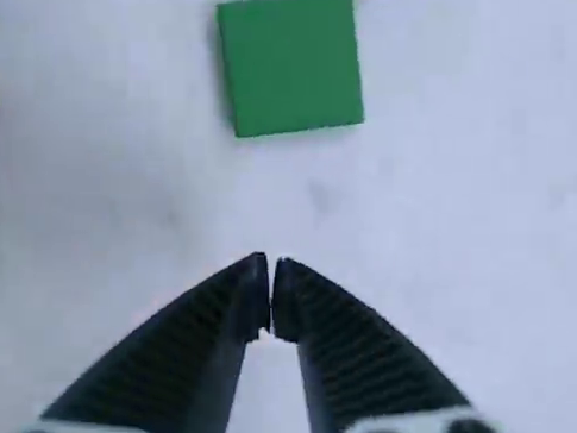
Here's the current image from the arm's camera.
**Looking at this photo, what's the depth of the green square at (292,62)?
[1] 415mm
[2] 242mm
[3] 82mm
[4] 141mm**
[4]

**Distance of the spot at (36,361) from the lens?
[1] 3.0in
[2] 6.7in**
[2]

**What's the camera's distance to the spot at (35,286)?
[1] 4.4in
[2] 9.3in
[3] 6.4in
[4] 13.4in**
[3]

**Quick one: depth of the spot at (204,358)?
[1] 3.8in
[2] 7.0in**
[1]

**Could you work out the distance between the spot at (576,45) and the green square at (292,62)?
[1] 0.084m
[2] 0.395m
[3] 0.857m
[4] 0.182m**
[1]

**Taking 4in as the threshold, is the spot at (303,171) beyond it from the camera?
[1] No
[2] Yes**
[2]

